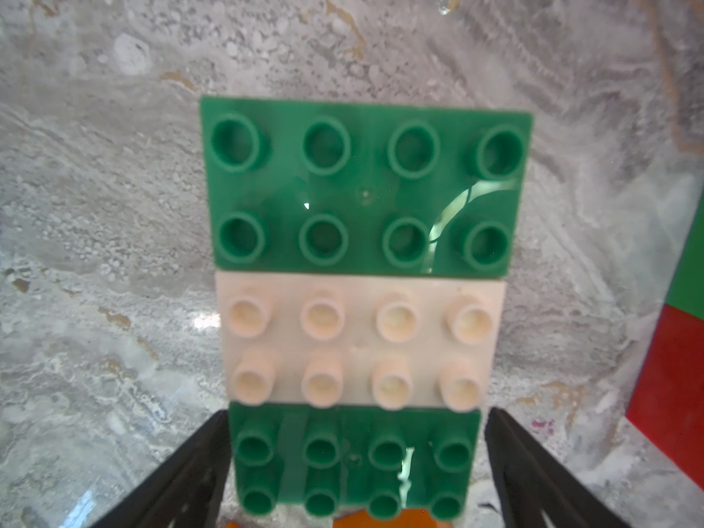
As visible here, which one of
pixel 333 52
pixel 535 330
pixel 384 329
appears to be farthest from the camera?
pixel 535 330

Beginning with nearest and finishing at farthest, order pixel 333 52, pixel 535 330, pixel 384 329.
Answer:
pixel 384 329 < pixel 333 52 < pixel 535 330

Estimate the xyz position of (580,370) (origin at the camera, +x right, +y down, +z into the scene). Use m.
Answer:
(0.090, 0.039, 0.116)

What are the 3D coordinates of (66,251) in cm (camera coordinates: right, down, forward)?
(-9.8, -0.4, 10.4)

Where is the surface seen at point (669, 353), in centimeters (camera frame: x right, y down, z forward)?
(11.4, 3.0, 10.5)

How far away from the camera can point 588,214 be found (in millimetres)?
98

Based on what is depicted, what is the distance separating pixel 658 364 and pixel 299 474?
0.431 feet

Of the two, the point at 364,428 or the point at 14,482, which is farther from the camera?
the point at 14,482

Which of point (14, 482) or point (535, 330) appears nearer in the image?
point (535, 330)

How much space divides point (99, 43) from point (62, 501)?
17.5 centimetres

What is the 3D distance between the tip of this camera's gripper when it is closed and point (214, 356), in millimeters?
60

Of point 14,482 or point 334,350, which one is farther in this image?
point 14,482

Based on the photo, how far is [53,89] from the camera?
0.294 ft

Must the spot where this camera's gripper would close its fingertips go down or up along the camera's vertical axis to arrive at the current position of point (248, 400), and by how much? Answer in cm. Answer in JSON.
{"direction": "up", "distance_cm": 1.9}

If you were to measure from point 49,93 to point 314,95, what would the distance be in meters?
0.080

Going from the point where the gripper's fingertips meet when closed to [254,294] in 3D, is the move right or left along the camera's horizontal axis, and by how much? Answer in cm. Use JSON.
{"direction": "left", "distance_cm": 2.3}

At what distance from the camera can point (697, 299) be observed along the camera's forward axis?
9.7 centimetres

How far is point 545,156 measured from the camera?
0.307ft

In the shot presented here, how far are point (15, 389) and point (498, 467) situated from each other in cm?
17.8

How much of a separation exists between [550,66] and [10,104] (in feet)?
0.535

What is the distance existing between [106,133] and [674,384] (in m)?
0.205

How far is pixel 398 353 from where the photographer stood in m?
0.069

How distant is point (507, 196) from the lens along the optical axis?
0.192 feet

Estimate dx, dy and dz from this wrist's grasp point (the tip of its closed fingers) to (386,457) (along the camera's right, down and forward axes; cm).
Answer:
(0.6, -0.5, -2.3)

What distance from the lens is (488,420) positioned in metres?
0.091

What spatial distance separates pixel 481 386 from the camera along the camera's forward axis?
6.9cm

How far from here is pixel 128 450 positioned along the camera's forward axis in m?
0.128
